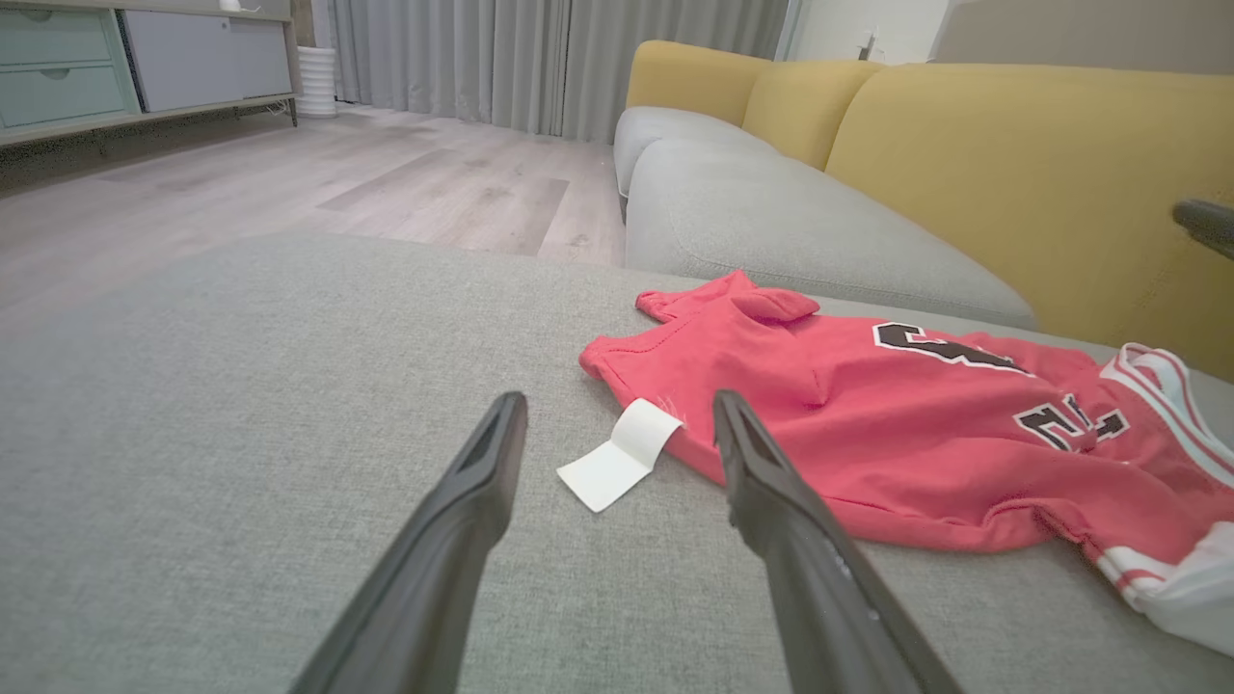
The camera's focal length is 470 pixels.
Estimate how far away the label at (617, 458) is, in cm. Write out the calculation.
Real size ≈ 5.4 cm
Endpoints: (575, 496), (667, 414)
Size in pixels = √((667 − 575)² + (496 − 414)²) = 123 px
Depth = focal length × real size ÷ size in pixels = 470 × 5.4 ÷ 123 = 20.6 cm
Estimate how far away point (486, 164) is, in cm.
227.4
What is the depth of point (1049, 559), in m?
0.195
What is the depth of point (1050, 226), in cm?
71.0
